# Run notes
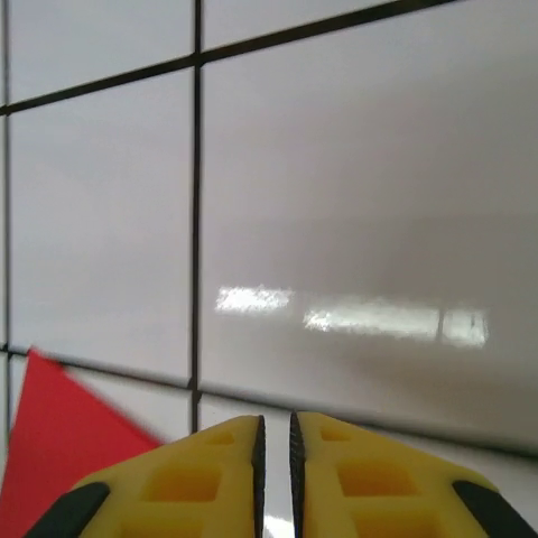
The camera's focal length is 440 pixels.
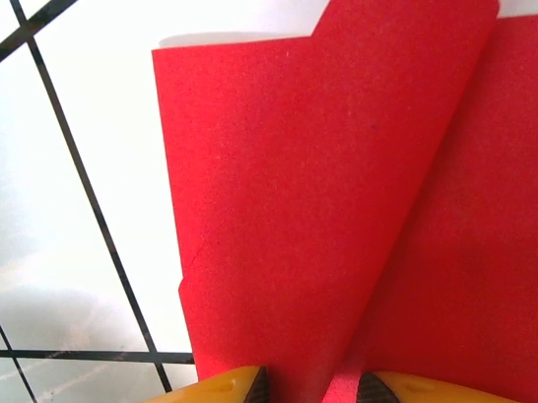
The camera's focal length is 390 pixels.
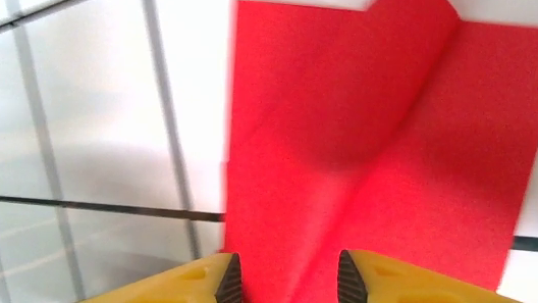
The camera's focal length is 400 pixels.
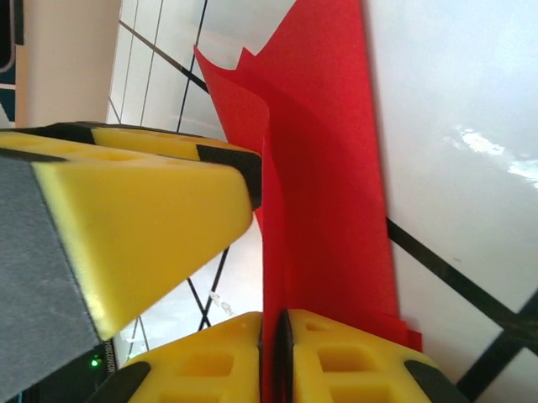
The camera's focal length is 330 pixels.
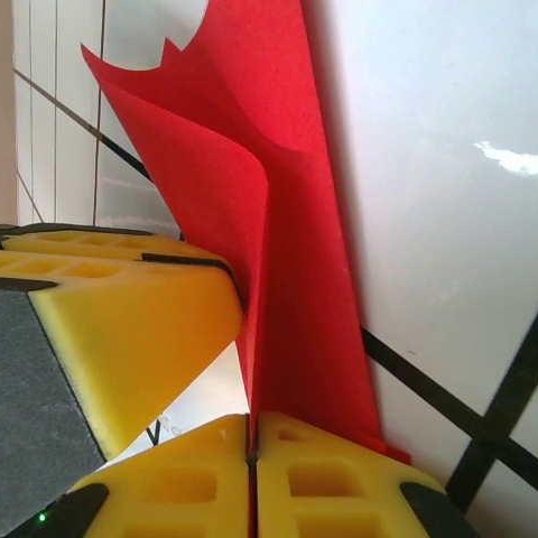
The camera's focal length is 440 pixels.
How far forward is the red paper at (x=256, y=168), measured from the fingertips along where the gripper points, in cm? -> 2.5 cm from the fingertips.
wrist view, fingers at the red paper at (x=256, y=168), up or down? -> Up, in the camera frame.
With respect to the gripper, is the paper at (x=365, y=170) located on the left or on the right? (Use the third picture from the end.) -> Pretty sure it's right.
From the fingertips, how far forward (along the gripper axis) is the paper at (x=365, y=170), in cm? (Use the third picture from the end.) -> Looks like 3.5 cm.
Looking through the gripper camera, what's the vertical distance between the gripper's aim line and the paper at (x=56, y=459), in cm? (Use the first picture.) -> You need 6.9 cm down.
